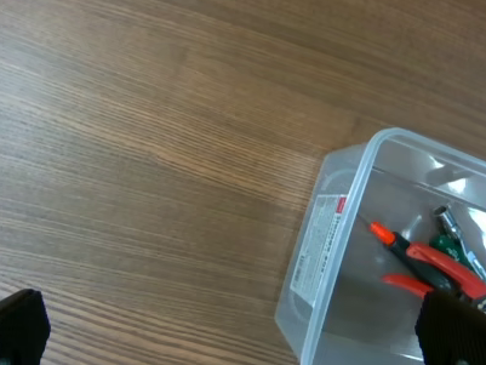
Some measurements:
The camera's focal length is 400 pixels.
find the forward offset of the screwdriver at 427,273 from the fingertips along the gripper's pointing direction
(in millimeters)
207

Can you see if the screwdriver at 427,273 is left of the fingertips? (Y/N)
N.

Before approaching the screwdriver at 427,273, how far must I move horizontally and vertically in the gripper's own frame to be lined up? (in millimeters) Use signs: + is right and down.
173, 167

